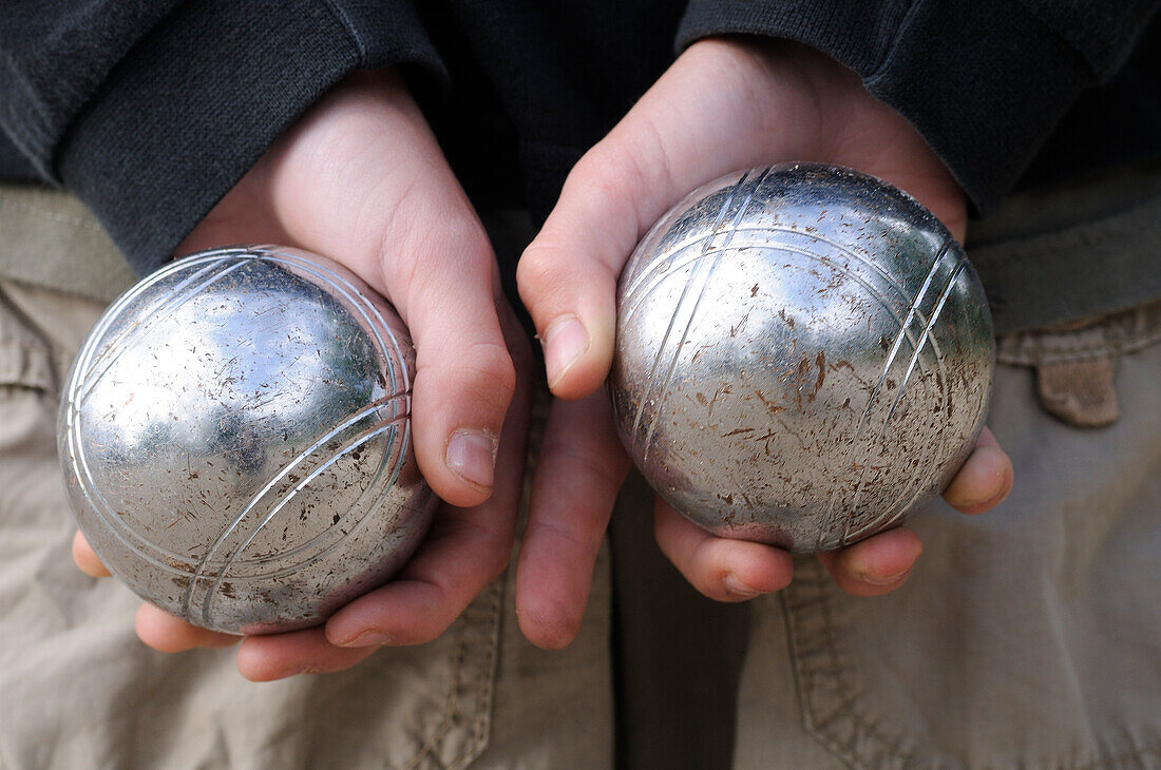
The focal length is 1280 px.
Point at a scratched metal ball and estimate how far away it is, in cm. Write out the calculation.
Location: (801, 354)
Edge pixels: (704, 525), (895, 188)
Size in pixels = sqrt((895 - 704)^2 + (525 - 188)^2) = 387 px
Real size ≈ 7.3 cm
Depth = focal length * real size / size in pixels = 1280 * 7.3 / 387 = 24.1 cm
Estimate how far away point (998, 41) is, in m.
0.28
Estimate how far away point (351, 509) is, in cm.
24.3
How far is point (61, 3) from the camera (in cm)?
28.6
